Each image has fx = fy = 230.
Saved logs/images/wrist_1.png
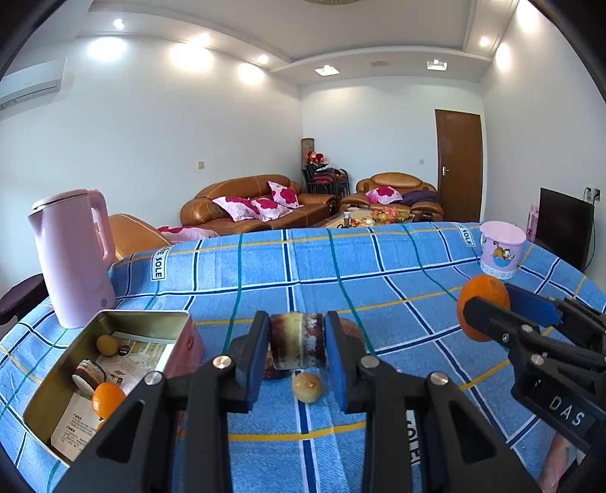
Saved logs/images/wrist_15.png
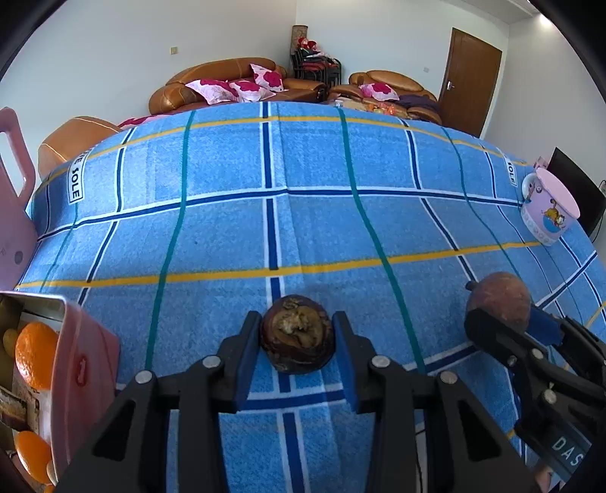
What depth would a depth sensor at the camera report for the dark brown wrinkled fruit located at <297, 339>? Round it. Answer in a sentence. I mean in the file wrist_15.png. In camera coordinates, the dark brown wrinkled fruit located at <297, 339> has a depth of 0.1 m.
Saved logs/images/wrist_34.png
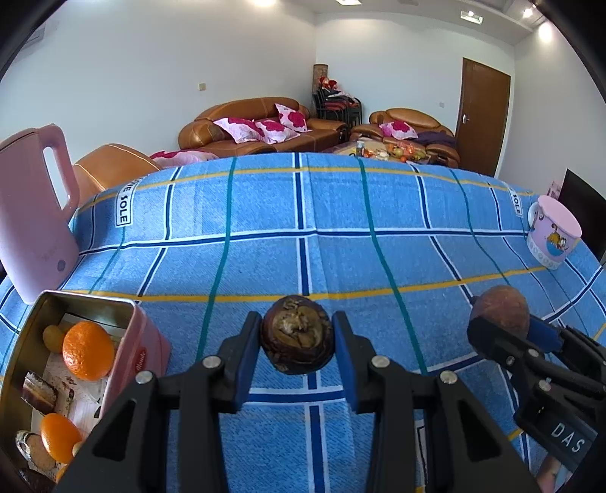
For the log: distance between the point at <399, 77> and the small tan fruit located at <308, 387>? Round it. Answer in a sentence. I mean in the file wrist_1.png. The distance separating the point at <399, 77> and the small tan fruit located at <308, 387> is roughly 4.8 m.
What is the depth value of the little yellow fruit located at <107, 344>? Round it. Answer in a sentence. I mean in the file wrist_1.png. The picture puts the little yellow fruit located at <107, 344> at a depth of 0.2 m.
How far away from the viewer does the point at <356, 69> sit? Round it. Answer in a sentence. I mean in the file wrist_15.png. The point at <356, 69> appears at a camera distance of 2.7 m.
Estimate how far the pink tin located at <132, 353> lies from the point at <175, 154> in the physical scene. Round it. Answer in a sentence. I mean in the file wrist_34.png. A straight line from the point at <175, 154> to the pink tin located at <132, 353> would be 1.4 m long.
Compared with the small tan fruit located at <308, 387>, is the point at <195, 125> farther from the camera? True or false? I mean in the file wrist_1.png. True.
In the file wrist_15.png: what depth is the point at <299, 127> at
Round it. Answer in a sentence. In camera coordinates, the point at <299, 127> has a depth of 0.2 m.
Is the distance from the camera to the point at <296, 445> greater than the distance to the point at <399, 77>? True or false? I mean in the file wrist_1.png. False.
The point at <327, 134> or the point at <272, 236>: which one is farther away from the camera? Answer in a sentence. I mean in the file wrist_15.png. Comparing the point at <272, 236> and the point at <327, 134>, the more distant object is the point at <327, 134>.
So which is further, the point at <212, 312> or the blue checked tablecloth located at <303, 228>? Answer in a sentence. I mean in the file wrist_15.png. From the camera's viewpoint, the farther of the point at <212, 312> and the blue checked tablecloth located at <303, 228> is the blue checked tablecloth located at <303, 228>.
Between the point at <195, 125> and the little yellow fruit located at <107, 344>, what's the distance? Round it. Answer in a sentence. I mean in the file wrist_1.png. The point at <195, 125> and the little yellow fruit located at <107, 344> sit about 2.8 m from each other.
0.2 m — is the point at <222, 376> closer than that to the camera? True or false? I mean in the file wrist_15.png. True.
